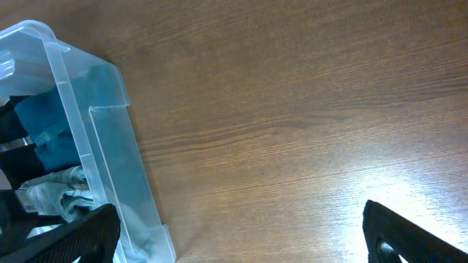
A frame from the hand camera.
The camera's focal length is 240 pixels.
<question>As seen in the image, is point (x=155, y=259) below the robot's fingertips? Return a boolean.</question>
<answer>True.</answer>
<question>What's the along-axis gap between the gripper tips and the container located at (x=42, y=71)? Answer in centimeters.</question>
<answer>Around 26.4 cm.</answer>
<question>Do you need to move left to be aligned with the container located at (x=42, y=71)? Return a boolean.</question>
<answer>True</answer>
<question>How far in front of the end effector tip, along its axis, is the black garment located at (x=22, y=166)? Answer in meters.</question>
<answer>Around 0.239 m.</answer>
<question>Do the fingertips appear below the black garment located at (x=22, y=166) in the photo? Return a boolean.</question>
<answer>True.</answer>
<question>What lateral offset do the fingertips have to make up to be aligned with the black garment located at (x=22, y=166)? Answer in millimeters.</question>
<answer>Left by 332 mm.</answer>
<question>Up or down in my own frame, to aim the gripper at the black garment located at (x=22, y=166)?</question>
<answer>Down.</answer>
